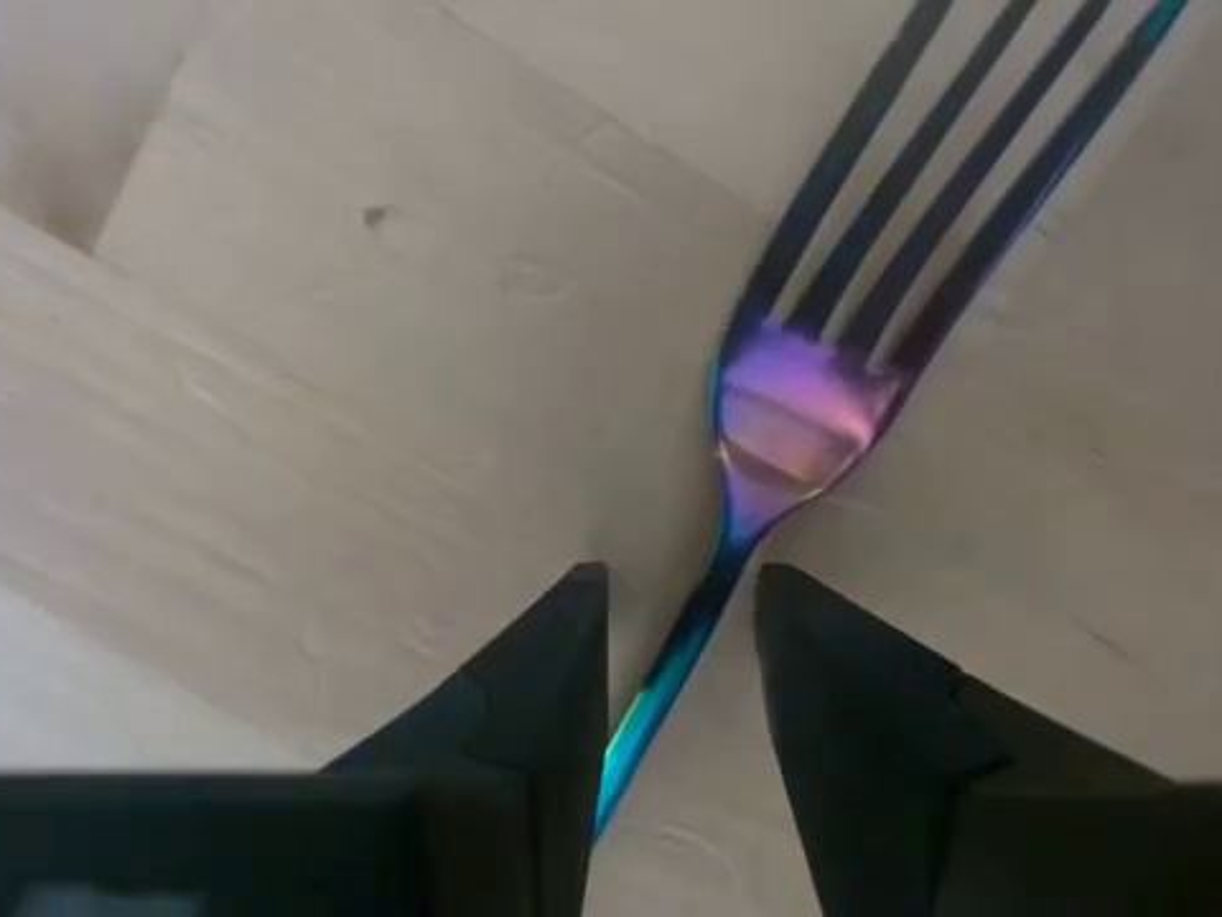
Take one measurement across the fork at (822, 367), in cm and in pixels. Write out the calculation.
Actual size ≈ 2.2 cm
Opposite edges: (737, 307), (893, 418)
Size in the image = √((893 - 737)² + (418 - 307)²) = 191 px
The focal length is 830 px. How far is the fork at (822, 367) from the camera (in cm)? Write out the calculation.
Distance = focal length · actual size / size in the image = 830 · 2.2 / 191 = 9.6 cm
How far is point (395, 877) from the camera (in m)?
0.035
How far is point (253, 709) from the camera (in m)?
0.106
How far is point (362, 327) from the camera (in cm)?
9.4
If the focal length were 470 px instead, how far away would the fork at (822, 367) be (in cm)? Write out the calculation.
Distance = focal length · actual size / size in the image = 470 · 2.2 / 191 = 5.4 cm
